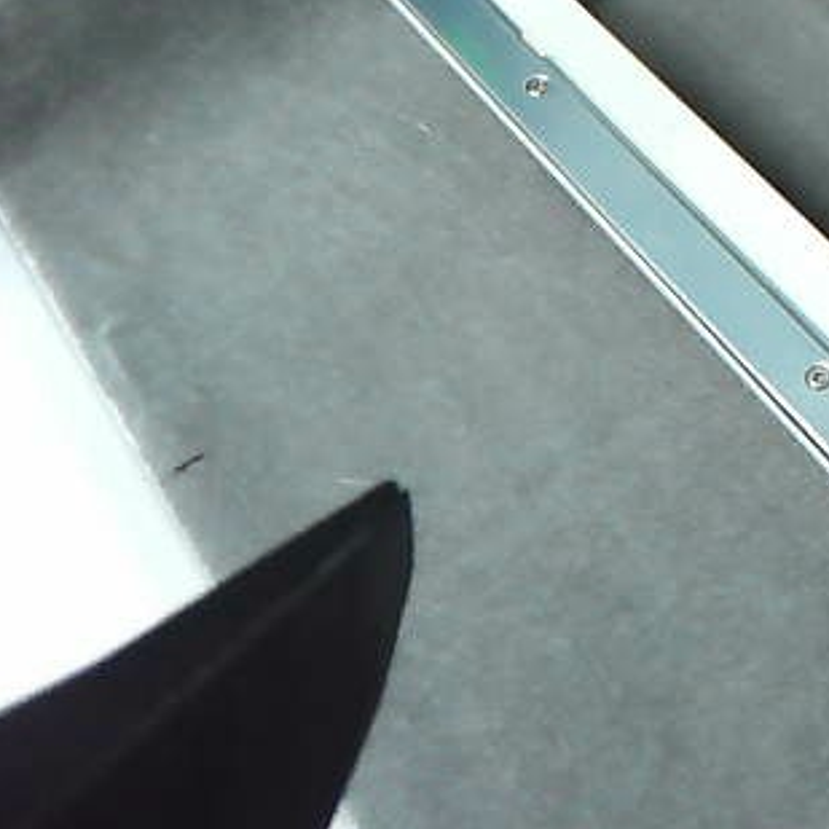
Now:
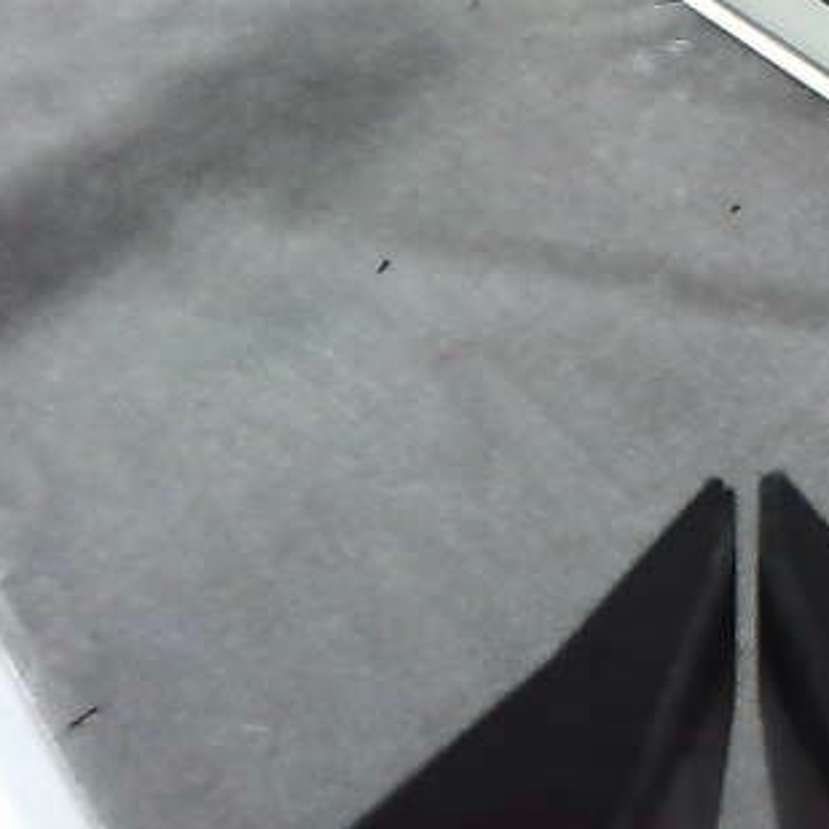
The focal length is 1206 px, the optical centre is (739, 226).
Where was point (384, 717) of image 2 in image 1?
[480, 475]
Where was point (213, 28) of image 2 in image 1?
out of view
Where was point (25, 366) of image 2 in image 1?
[125, 129]
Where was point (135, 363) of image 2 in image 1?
[232, 130]
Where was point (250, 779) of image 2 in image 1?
hidden
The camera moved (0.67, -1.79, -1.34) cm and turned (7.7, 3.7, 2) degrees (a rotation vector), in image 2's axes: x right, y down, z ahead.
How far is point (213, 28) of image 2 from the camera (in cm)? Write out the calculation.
Match in image 1: out of view, so can't triangulate
Depth by eye ≈ 49.8 cm
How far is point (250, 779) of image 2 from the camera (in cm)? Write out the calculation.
Match in image 1: hidden, so can't triangulate
Depth by eye ≈ 33.3 cm
